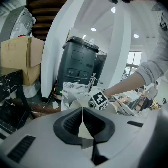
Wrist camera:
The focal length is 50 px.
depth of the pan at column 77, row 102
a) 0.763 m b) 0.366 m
b) 0.366 m
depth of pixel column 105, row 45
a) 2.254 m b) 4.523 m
b) 4.523 m
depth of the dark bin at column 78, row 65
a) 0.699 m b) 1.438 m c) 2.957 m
a) 0.699 m
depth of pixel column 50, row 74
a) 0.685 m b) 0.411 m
a) 0.685 m
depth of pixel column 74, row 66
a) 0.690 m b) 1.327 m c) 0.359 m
a) 0.690 m
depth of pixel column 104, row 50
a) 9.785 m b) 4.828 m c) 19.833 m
b) 4.828 m
